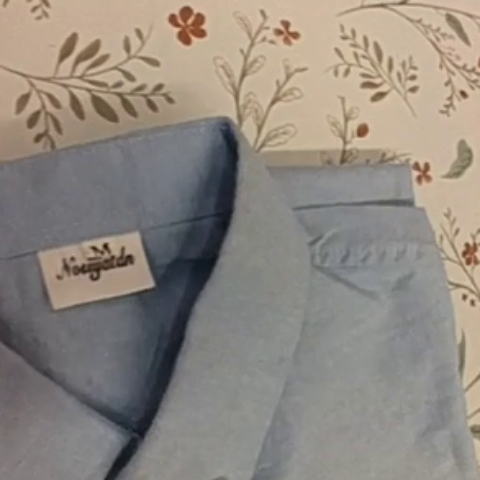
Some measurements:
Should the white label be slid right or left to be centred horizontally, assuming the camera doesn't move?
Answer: right
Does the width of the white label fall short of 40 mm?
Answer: yes
